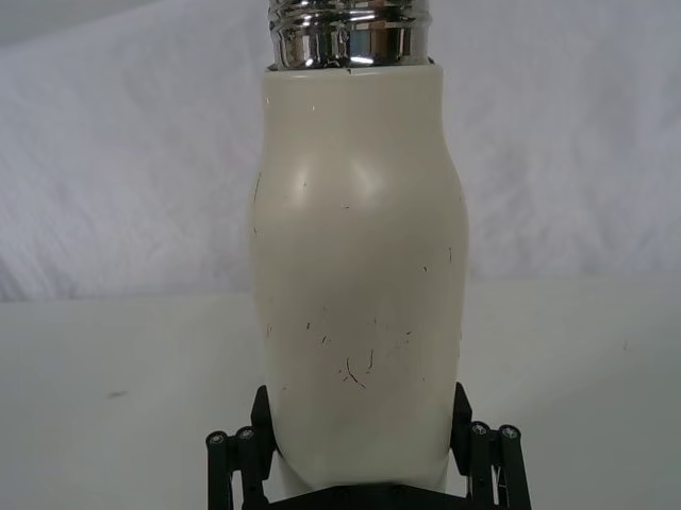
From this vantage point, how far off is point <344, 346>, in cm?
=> Looking through the camera, point <344, 346> is about 11.8 cm away.
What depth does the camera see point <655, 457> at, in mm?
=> In camera coordinates, point <655, 457> has a depth of 228 mm.
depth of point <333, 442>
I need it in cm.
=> Looking through the camera, point <333, 442> is about 13.3 cm away.
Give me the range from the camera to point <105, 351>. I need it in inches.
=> The estimated depth of point <105, 351> from the camera is 17.8 in.
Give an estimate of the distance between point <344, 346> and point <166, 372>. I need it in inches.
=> The direct distance between point <344, 346> and point <166, 372> works out to 13.2 in.
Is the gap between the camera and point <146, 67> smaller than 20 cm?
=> no
